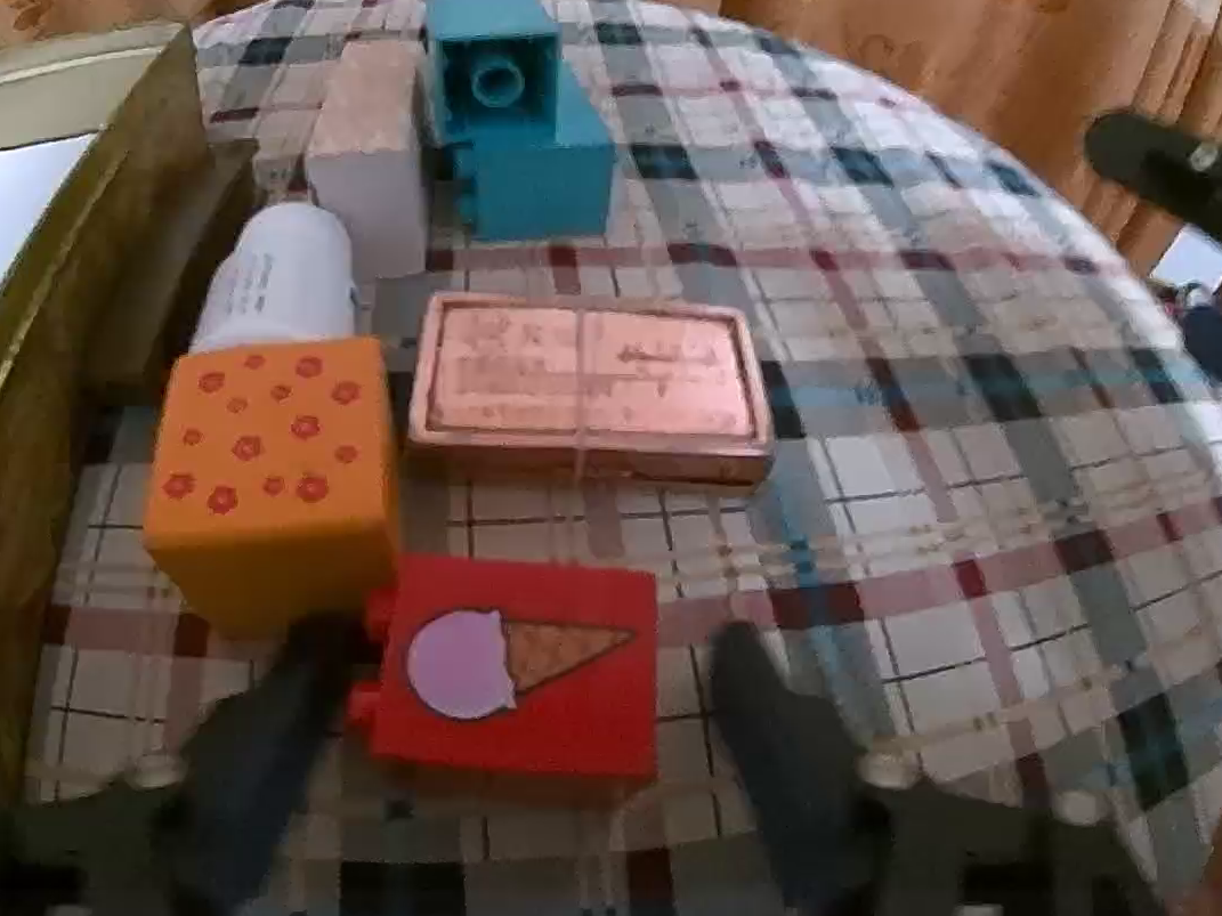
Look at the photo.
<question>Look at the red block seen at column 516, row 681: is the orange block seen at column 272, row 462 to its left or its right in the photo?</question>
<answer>Left</answer>
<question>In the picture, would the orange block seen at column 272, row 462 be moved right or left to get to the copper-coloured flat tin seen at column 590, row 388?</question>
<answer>Right</answer>
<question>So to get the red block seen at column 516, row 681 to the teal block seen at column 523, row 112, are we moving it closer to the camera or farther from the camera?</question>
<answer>Farther</answer>
